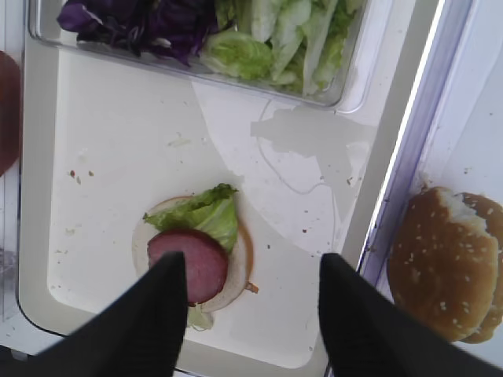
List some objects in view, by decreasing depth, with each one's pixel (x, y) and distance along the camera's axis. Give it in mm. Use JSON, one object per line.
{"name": "green lettuce leaf", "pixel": [199, 320], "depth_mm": 297}
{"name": "round bread slice", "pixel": [240, 259], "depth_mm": 283}
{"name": "clear plastic container", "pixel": [12, 12], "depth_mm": 275}
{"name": "brown burger bun", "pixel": [10, 74], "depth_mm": 274}
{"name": "pink ham slice", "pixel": [206, 261], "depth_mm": 267}
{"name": "green lettuce leaf", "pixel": [212, 212], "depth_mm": 260}
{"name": "clear plastic container", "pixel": [452, 129], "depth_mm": 253}
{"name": "clear plastic container", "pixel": [351, 82], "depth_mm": 252}
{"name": "purple cabbage", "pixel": [179, 30], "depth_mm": 236}
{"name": "green lettuce leaf", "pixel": [232, 53], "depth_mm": 234}
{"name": "green lettuce leaf", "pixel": [330, 61], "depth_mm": 228}
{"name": "green lettuce leaf", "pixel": [288, 36], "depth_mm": 223}
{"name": "green lettuce leaf", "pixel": [316, 29], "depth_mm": 218}
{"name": "round bread slice", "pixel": [442, 270], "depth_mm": 194}

